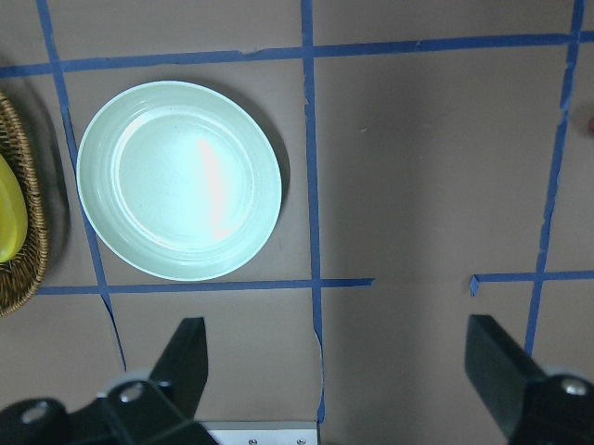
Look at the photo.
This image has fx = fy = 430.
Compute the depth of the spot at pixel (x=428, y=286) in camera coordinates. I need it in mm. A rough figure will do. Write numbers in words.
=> Four hundred seventy-five millimetres.
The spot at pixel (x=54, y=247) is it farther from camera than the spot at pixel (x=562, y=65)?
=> Yes.
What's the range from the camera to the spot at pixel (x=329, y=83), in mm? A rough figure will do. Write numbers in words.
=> Four hundred five millimetres.
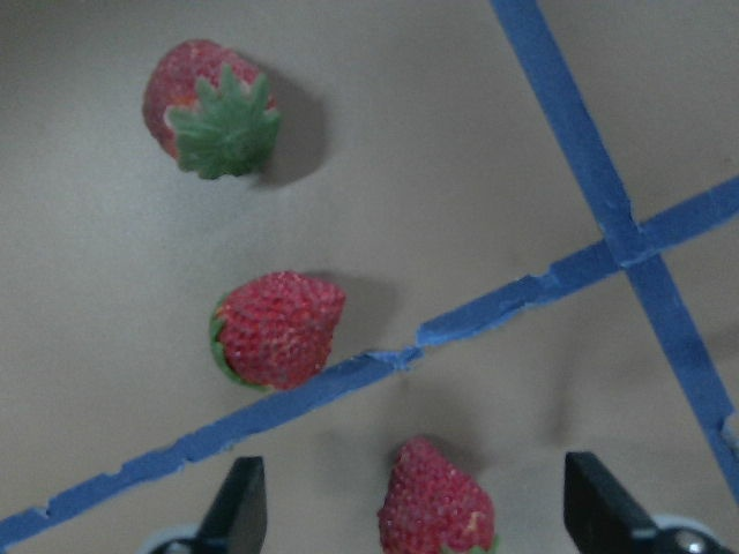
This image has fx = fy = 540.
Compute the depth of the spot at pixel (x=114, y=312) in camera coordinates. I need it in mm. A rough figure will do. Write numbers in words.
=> One hundred sixty-five millimetres.
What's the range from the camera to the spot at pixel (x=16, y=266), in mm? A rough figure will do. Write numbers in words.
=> One hundred sixty-seven millimetres.
